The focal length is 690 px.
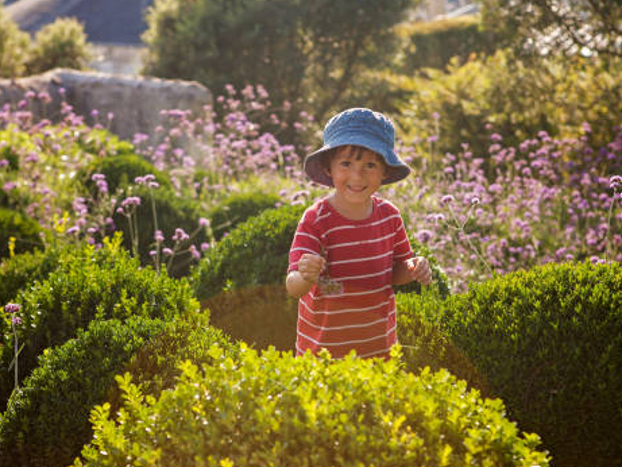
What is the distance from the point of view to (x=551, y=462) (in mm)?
3077

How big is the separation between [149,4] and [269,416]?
98.6 ft

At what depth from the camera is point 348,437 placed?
2.02m

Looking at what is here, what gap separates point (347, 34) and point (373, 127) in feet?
41.1

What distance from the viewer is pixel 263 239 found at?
169 inches

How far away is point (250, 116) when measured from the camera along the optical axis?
13684 millimetres

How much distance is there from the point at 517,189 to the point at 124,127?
7243mm

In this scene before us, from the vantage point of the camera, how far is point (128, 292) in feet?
12.2

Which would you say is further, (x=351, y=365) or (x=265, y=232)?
(x=265, y=232)

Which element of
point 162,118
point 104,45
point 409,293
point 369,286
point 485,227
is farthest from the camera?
point 104,45

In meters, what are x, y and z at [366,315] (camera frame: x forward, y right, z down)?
(2.94, 0.24, 0.35)

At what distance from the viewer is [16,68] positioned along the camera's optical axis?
1389 centimetres

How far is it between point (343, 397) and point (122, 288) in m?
1.93

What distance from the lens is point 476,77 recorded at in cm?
1139

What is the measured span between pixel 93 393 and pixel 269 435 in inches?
48.5

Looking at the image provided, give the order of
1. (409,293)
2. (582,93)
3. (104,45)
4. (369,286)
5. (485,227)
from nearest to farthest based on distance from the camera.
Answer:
1. (369,286)
2. (409,293)
3. (485,227)
4. (582,93)
5. (104,45)

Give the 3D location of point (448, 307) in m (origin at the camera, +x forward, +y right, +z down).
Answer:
(3.56, 0.71, 0.38)

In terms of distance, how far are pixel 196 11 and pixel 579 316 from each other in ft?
41.0

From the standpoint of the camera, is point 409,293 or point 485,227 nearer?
point 409,293

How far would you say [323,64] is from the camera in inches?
592

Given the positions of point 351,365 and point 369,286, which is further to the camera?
point 369,286

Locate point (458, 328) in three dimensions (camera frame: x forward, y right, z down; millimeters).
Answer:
(3410, 724, 469)

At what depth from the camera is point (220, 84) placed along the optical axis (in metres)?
14.1
